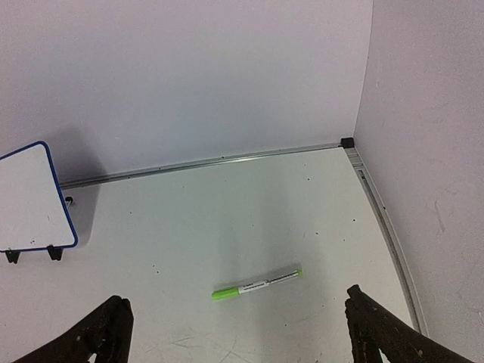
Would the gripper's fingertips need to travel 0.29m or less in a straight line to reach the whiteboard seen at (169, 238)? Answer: Nope.
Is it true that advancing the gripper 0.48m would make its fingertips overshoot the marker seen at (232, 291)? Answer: Yep.
